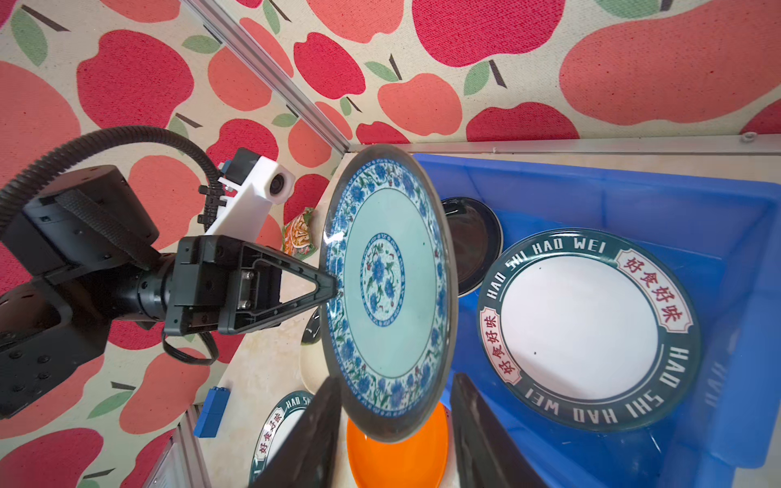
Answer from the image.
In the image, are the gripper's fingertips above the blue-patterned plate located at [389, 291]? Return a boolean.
False
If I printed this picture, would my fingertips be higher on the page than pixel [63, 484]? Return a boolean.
True
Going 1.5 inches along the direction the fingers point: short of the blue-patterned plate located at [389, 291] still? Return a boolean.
True
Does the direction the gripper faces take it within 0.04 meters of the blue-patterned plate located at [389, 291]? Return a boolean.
True
